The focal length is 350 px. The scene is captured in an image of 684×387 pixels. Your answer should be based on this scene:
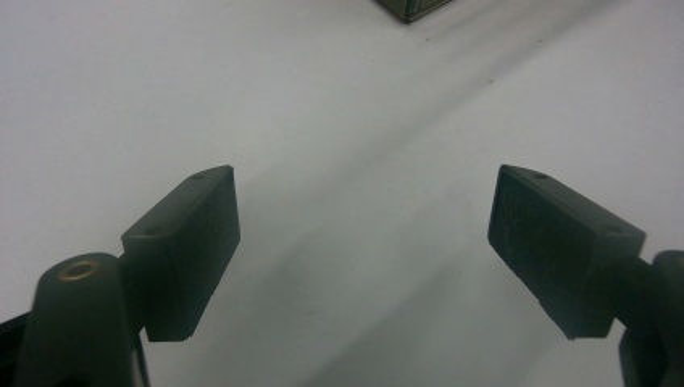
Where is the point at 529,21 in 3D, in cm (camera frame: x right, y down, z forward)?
(9.1, -8.3, 16.8)

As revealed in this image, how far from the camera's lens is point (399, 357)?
104mm

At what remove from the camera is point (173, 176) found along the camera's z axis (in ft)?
0.430

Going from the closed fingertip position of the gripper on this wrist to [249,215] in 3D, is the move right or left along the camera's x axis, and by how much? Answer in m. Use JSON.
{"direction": "left", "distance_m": 0.038}

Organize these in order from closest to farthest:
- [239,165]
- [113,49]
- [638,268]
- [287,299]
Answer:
1. [638,268]
2. [287,299]
3. [239,165]
4. [113,49]

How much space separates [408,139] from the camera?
13.8 cm

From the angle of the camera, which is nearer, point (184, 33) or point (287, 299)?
point (287, 299)

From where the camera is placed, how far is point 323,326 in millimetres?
108

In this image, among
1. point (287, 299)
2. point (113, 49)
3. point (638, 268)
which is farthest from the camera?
point (113, 49)

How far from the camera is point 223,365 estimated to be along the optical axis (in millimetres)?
103

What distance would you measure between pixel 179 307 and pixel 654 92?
0.640 ft

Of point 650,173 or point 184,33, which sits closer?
point 650,173

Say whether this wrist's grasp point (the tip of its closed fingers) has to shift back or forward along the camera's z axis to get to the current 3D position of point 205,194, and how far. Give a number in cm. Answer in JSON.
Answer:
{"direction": "back", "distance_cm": 2.4}

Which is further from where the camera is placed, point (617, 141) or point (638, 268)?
point (617, 141)

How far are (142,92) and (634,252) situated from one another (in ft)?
0.569

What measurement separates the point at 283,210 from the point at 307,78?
0.206ft

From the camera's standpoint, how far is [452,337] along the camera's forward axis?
106 mm

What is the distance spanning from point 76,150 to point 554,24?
21.8 cm

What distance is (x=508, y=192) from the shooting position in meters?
0.094

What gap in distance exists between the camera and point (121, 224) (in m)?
0.122

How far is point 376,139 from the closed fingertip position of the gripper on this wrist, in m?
0.036

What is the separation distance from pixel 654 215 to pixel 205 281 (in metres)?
0.150

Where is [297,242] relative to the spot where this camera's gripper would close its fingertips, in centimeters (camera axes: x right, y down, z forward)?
(-2.0, 2.1, 1.2)

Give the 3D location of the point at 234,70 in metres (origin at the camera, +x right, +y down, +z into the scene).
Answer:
(-0.048, -0.055, 0.155)

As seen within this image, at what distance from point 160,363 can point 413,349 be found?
2.94 inches

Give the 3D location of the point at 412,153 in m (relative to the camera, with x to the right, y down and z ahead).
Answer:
(0.027, -0.015, 0.135)

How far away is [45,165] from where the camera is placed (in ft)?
0.437
